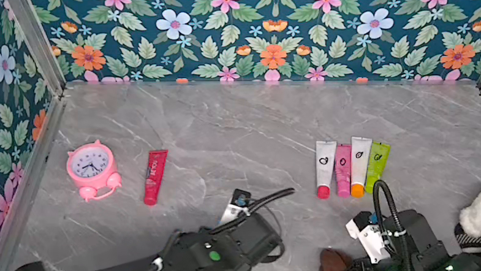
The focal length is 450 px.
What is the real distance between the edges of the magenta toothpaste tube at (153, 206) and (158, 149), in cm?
14.3
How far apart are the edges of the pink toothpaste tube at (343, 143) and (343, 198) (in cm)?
14.6
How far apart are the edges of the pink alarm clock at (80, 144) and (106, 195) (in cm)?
13.7
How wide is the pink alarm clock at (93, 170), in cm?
10.7
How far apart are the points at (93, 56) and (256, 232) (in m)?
0.76
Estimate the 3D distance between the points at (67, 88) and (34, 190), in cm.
32.7
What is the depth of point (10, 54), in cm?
105.1
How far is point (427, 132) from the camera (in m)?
1.13
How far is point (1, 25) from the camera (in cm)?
101.0
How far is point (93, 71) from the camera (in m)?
1.23
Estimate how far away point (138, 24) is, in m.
1.11
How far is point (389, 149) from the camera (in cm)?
108.2
